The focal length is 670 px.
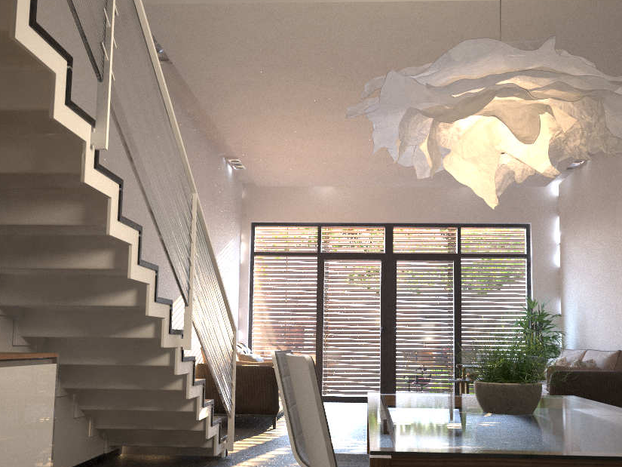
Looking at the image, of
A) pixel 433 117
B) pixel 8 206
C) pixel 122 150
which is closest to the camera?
pixel 433 117

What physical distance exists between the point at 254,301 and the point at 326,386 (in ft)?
6.00

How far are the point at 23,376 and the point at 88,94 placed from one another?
277cm

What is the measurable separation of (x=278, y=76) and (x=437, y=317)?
5.69 meters

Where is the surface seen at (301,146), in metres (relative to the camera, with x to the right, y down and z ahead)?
(-0.12, -1.10, 8.58)

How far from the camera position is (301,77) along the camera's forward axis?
637 centimetres

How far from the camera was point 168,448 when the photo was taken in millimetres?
5510

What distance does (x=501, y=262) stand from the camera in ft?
35.3

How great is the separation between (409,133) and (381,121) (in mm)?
130

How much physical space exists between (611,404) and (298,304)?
5.30 m

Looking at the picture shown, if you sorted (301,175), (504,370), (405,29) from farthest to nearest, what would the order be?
1. (301,175)
2. (405,29)
3. (504,370)

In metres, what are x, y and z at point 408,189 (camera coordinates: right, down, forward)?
(1.59, -0.71, 10.91)

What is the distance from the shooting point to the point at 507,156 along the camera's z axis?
261 centimetres

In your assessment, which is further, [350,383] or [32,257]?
[350,383]

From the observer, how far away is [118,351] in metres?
4.19

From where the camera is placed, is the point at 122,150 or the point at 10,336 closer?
the point at 10,336

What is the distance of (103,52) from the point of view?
286cm

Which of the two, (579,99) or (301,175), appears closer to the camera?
(579,99)

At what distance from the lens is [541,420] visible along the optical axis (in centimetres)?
209

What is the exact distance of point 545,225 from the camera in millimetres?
10633

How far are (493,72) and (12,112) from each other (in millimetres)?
1788

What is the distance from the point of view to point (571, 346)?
980cm

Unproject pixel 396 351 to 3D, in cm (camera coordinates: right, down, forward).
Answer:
(137, 189, 1060)
